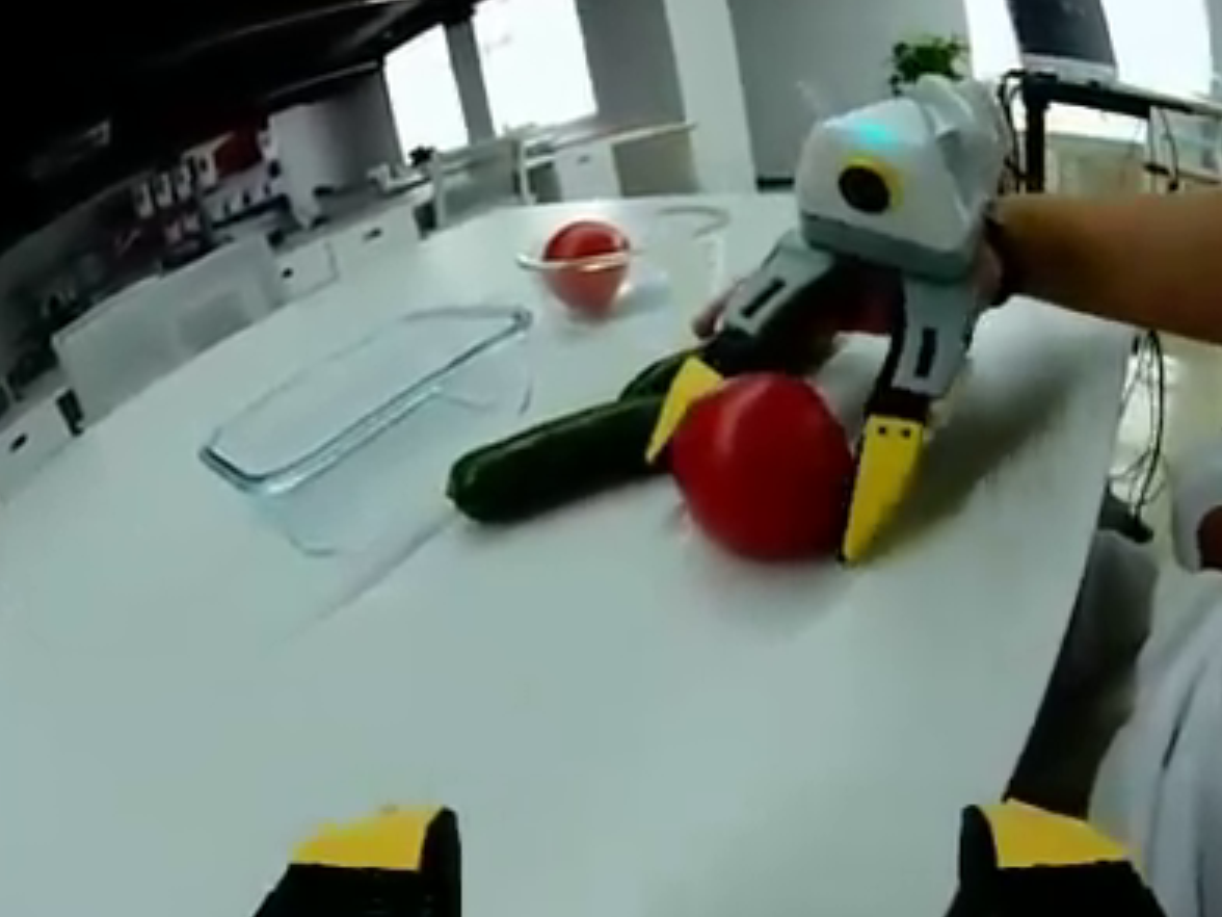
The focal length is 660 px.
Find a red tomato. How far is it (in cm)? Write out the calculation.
Pixel: (759, 450)
Opposite edges: (762, 375), (762, 559)
Span in the image = 559 - 375 = 184 px
Physical span ≈ 6.6 cm
Distance = focal length × physical span / span in the image = 660 × 6.6 / 184 = 23.7 cm
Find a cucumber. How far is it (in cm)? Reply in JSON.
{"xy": [572, 456], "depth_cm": 29.4}
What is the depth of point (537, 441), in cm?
29.1
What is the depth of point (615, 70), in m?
3.969
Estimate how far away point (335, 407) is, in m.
0.361
